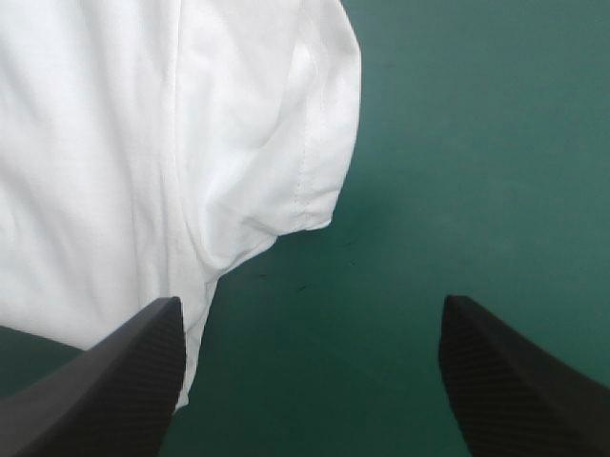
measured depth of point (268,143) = 19.3cm
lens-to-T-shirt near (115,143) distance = 20.1cm
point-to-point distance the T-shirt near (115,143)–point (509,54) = 17.4cm
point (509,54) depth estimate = 20.7cm
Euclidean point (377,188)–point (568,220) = 8.9cm
